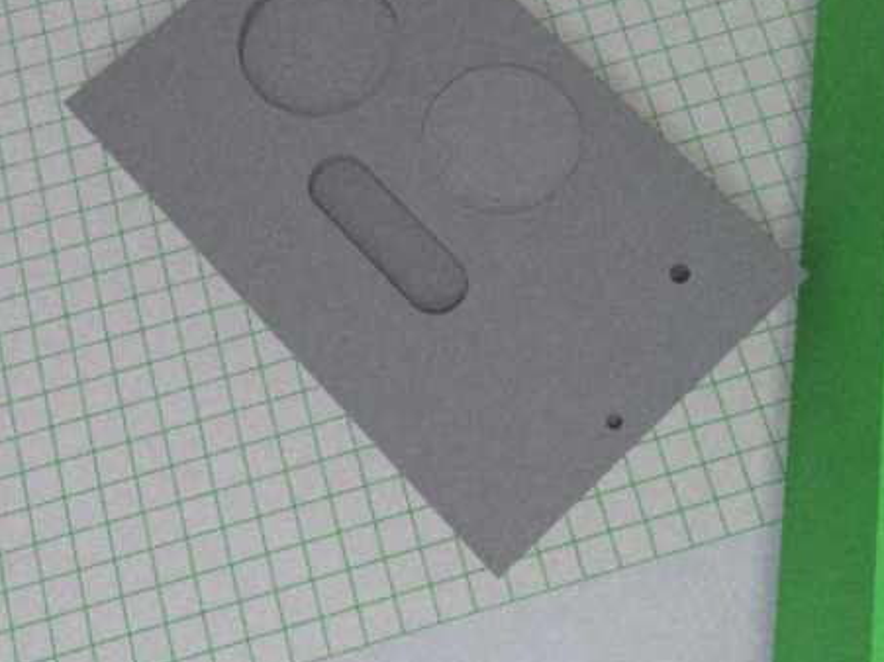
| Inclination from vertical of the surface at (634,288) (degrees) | 90 |
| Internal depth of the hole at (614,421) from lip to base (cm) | 0.6 |
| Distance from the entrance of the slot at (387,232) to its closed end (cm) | 0.7 |
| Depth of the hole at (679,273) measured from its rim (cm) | 1.0 |
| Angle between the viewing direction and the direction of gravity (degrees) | 12 |
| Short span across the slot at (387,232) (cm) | 1.9 |
